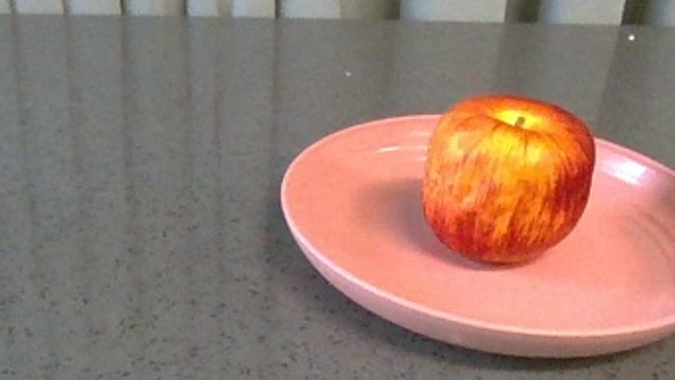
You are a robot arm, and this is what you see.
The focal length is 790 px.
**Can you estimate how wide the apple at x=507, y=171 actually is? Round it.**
roughly 7 centimetres

